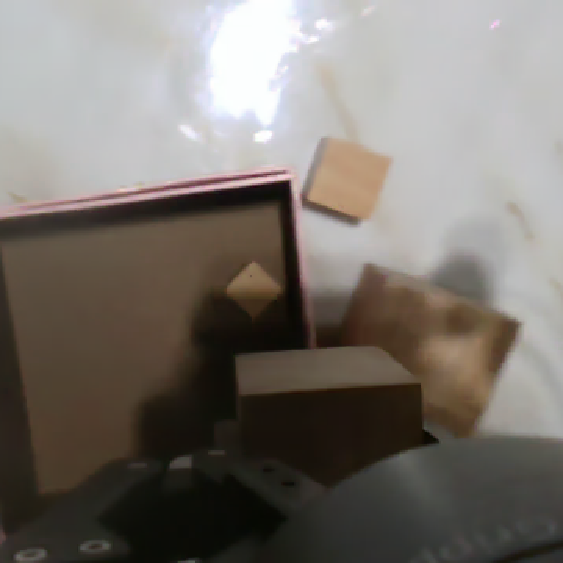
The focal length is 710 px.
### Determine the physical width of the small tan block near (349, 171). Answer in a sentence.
In reality, the small tan block near (349, 171) is 3.2 centimetres wide.

